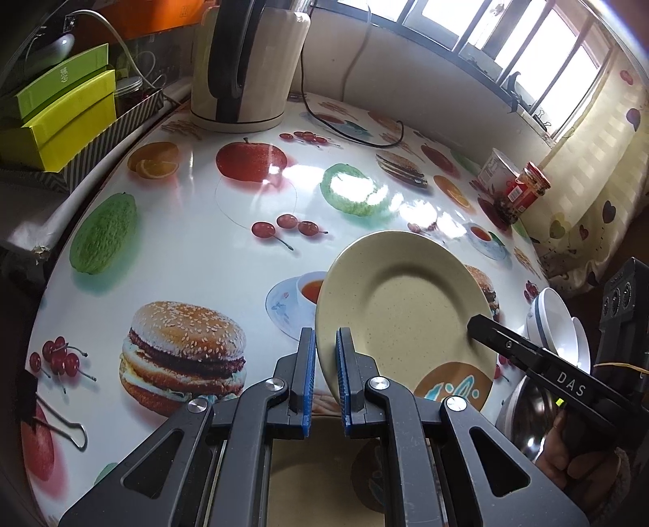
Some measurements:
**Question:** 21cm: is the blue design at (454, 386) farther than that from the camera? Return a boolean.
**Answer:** False

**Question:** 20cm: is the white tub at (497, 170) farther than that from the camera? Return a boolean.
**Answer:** True

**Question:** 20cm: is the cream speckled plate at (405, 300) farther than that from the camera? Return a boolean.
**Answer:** False

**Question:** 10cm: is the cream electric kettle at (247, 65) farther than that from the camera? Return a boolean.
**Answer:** True

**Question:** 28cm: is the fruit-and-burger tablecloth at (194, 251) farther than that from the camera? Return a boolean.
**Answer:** False

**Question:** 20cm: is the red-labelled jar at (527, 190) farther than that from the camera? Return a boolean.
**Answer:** True

